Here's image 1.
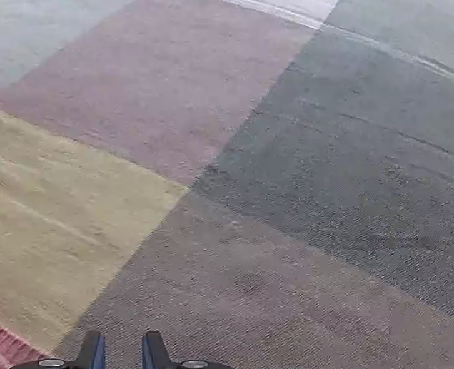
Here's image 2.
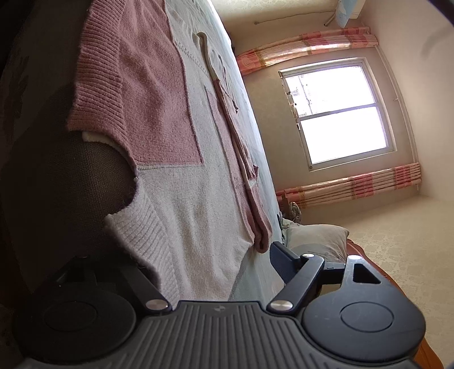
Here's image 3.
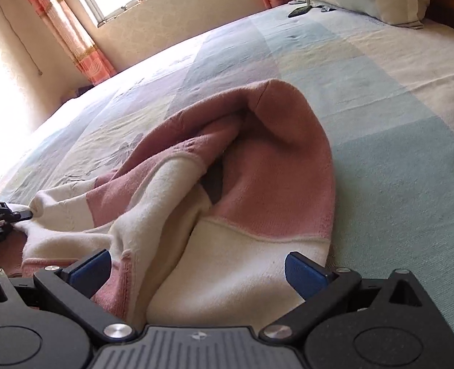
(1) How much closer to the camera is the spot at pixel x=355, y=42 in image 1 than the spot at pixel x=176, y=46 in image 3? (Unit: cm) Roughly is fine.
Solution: 96 cm.
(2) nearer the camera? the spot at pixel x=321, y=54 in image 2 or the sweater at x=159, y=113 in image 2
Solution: The sweater at x=159, y=113 in image 2.
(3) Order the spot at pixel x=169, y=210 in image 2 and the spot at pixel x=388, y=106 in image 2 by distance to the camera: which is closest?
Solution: The spot at pixel x=169, y=210 in image 2.
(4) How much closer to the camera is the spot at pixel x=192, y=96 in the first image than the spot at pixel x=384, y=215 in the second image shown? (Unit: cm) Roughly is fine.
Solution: 163 cm.
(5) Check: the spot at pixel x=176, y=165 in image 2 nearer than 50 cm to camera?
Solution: Yep.
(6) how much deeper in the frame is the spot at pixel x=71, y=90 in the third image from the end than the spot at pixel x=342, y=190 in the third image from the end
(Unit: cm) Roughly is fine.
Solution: 5 cm.
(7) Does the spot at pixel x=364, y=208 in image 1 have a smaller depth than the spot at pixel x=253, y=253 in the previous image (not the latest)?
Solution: Yep.
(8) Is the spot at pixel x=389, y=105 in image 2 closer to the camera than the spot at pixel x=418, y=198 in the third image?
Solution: Nope.
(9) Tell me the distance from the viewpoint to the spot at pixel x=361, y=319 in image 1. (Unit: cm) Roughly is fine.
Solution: 22 cm.
